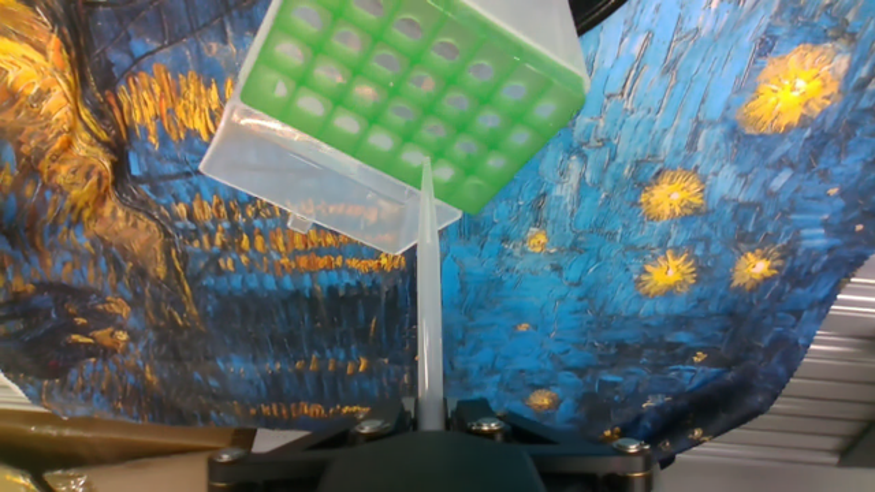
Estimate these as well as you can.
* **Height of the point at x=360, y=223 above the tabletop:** 0.085 meters
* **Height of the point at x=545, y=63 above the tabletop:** 0.129 meters
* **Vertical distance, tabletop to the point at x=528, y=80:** 0.132 meters
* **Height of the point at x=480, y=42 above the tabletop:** 0.132 meters
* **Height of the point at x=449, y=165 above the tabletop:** 0.133 meters
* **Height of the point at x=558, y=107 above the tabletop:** 0.133 meters
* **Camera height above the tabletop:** 0.346 meters
